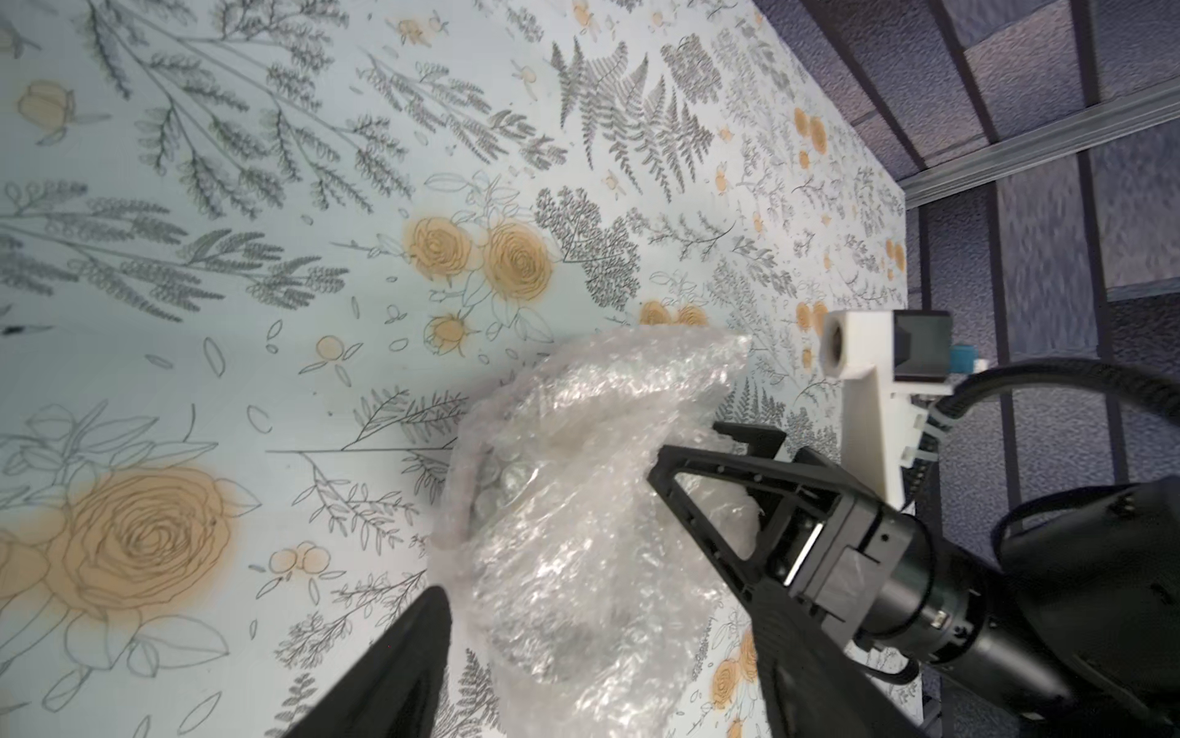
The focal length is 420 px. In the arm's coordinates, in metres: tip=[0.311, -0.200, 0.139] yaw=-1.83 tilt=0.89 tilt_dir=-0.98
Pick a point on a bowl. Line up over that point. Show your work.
Bowl: at (495, 486)
Where the gripper would land: (495, 553)
Gap right in the image ≈ -0.001 m
Gap up in the image ≈ 0.019 m
Image right, in the arm's axes = (cos(yaw), sin(yaw)) = (cos(-1.83), sin(-1.83)) = (-0.256, -0.967)
Image up, in the arm's axes = (-sin(yaw), cos(yaw)) = (0.967, -0.256)
Move = gap right · image right + gap up · image up = -0.001 · (-0.256, -0.967) + 0.019 · (0.967, -0.256) = (0.019, -0.004) m
Goal = tip + move = (0.311, -0.200) + (0.019, -0.004) = (0.330, -0.204) m
Distance to move = √(0.019² + (-0.004)²) = 0.019 m
Already lined up (within 0.02 m)? 0.019 < 0.02, so yes
